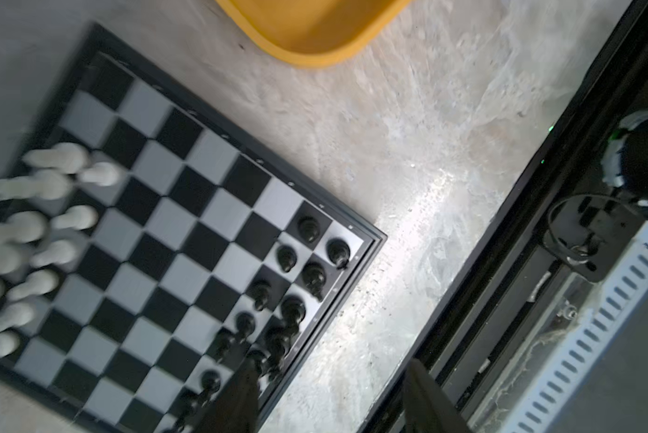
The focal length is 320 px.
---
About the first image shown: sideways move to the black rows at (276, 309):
Left 3.8 centimetres
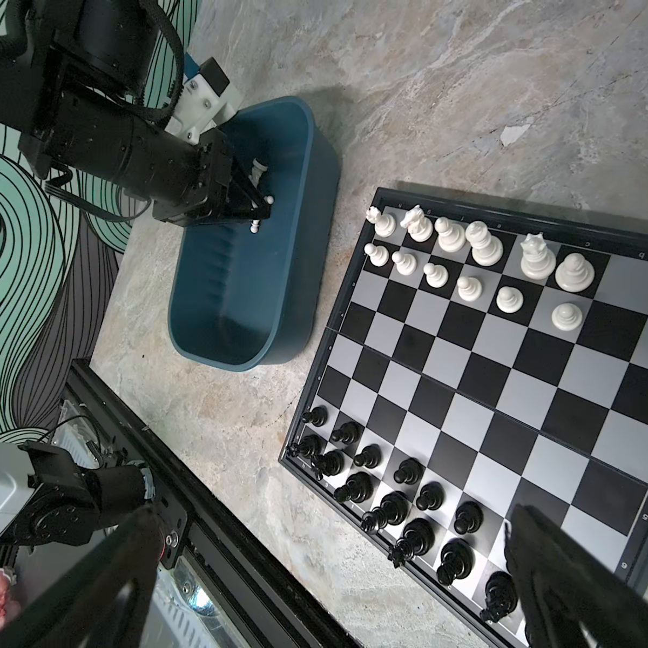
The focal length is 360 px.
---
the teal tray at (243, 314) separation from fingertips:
34.5 centimetres
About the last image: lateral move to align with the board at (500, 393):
Right 11.3 centimetres
